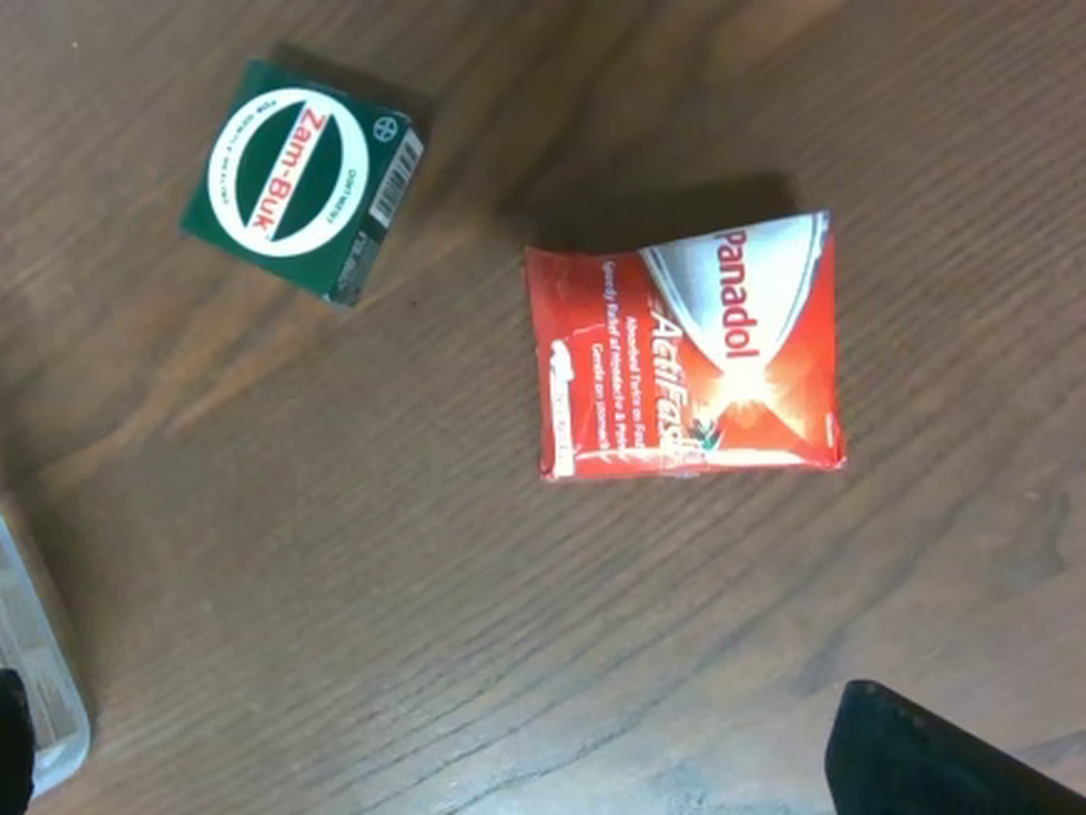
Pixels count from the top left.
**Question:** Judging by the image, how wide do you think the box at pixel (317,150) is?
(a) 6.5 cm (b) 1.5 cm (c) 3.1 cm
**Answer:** a

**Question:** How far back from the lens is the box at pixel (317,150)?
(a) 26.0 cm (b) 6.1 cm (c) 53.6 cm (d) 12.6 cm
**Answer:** a

